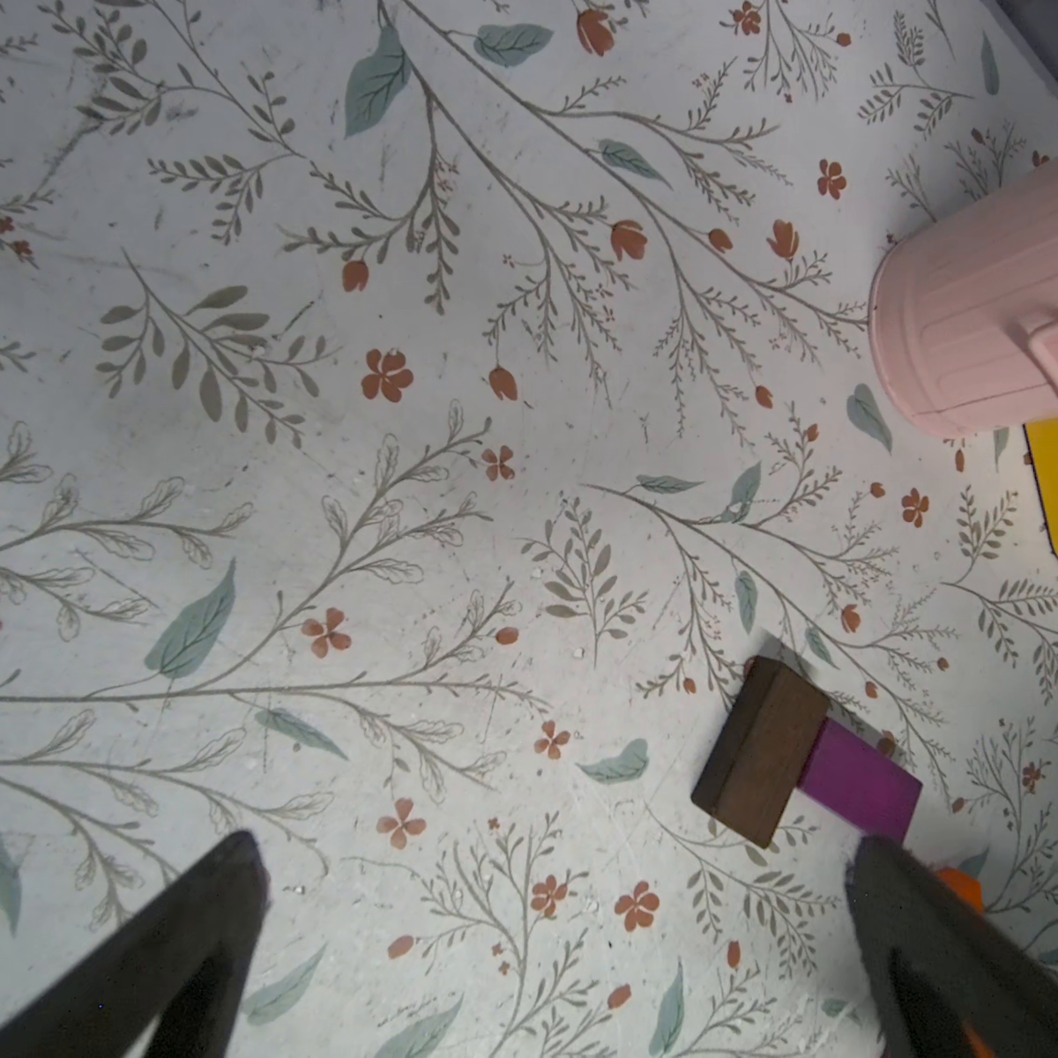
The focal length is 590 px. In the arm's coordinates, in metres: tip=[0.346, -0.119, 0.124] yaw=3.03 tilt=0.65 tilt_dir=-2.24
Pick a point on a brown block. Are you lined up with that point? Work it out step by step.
Brown block: at (765, 743)
Spot straight below the gripper: (438, 715)
Gap right in the picture ~ 0.119 m
Gap up in the picture ~ -0.016 m
Picture right, in the arm's axes = (cos(yaw), sin(yaw)) = (cos(3.03), sin(3.03)) = (-0.994, 0.111)
Picture up, in the arm's axes = (-sin(yaw), cos(yaw)) = (-0.111, -0.994)
Move = gap right * picture right + gap up * picture up = 0.119 * (-0.994, 0.111) + (-0.016) * (-0.111, -0.994) = (-0.117, 0.029) m
New position = tip + move = (0.346, -0.119) + (-0.117, 0.029) = (0.229, -0.090) m
Distance to move = sqrt((-0.117)**2 + 0.029**2) = 0.121 m
Lined up (within 0.02 m)? 0.121 >= 0.02, so no
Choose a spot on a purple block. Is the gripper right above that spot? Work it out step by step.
Purple block: at (853, 780)
Spot straight below the gripper: (438, 715)
Gap right in the picture ~ 0.162 m
Gap up in the picture ~ -0.033 m
Picture right, in the arm's axes = (cos(yaw), sin(yaw)) = (cos(3.03), sin(3.03)) = (-0.994, 0.111)
Picture up, in the arm's axes = (-sin(yaw), cos(yaw)) = (-0.111, -0.994)
Move = gap right * picture right + gap up * picture up = 0.162 * (-0.994, 0.111) + (-0.033) * (-0.111, -0.994) = (-0.157, 0.051) m
New position = tip + move = (0.346, -0.119) + (-0.157, 0.051) = (0.189, -0.068) m
Distance to move = sqrt((-0.157)**2 + 0.051**2) = 0.165 m
Lined up (within 0.02 m)? 0.165 >= 0.02, so no
